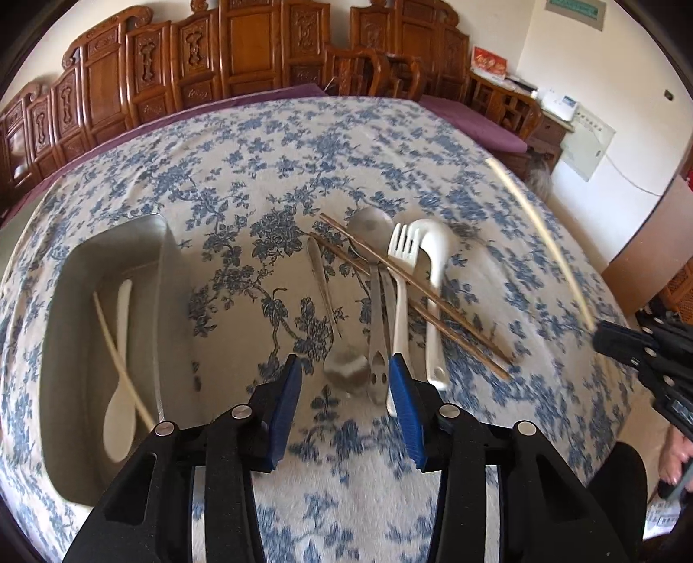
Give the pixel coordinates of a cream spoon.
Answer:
(119,416)

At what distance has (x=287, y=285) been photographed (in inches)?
8.12

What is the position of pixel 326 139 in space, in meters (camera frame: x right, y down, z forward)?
(-0.030, -0.237, 0.358)

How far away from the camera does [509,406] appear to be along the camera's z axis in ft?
0.541

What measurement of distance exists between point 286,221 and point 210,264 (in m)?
0.084

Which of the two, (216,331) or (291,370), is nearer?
(291,370)

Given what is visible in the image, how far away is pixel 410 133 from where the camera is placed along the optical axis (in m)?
0.413

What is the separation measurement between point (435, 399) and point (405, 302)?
0.115 meters

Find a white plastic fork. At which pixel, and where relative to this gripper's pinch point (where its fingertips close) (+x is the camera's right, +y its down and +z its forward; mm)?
(401,309), offset (41, -24, 62)

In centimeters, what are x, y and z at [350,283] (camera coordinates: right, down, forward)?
(0.3, -0.9, 21.3)

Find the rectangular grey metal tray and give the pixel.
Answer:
(167,243)

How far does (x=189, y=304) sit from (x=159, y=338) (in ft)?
0.246

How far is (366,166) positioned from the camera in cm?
31.9

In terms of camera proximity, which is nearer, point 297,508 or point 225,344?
point 297,508

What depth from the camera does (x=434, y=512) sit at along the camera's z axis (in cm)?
12.1

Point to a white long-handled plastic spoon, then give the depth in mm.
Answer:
[433, 277], 212 mm

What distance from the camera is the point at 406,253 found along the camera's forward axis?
0.220m

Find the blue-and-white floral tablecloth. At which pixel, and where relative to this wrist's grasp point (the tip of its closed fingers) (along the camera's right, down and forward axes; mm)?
(269, 173), offset (-93, -181, 160)

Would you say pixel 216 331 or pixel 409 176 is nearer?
pixel 216 331

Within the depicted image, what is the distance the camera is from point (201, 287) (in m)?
0.197

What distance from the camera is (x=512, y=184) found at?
1.193ft

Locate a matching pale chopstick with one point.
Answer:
(128, 383)
